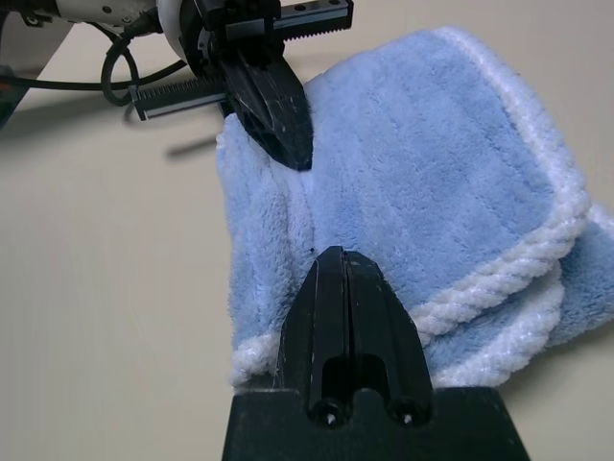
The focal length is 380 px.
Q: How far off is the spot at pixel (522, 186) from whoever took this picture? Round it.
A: Approximately 4 in.
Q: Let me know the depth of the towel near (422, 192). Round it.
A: Approximately 5 in.
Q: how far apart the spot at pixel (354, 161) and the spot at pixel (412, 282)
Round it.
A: Approximately 2 in.
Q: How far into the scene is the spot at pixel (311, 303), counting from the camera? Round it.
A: Approximately 4 in.
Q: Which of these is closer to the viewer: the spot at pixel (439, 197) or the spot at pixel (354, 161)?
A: The spot at pixel (439, 197).
